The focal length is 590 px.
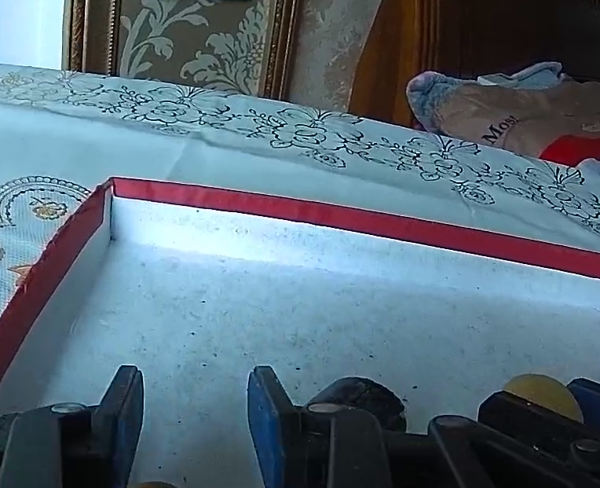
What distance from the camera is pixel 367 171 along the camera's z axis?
0.429m

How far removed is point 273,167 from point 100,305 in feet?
0.610

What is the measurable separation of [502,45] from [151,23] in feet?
2.898

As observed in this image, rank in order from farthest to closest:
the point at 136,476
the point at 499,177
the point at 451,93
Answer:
the point at 451,93, the point at 499,177, the point at 136,476

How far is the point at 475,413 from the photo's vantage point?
0.744ft

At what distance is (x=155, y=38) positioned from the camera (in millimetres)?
814

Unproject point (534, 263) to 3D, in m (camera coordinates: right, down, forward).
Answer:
(0.127, 0.011, 0.300)

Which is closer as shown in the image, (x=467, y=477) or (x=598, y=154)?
(x=467, y=477)

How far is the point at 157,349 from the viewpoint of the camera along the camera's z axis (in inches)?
8.79

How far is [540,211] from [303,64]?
2.451 feet

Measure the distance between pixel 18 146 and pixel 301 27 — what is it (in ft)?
2.601

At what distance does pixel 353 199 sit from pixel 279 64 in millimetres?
685

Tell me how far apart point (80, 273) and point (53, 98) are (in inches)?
11.23

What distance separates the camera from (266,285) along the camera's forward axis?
0.899 ft

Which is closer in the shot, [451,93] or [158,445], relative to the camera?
[158,445]

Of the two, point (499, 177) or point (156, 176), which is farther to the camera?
point (499, 177)

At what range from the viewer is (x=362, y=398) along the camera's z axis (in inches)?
6.97

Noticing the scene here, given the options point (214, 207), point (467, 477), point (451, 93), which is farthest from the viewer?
point (451, 93)

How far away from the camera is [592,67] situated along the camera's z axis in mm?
1771

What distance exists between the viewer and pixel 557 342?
27.9cm

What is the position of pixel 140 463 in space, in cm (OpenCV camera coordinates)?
(-5.0, 7.1, 17.6)

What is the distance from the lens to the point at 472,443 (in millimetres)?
92

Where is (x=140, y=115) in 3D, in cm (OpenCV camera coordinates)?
(-12.5, -10.3, 45.0)
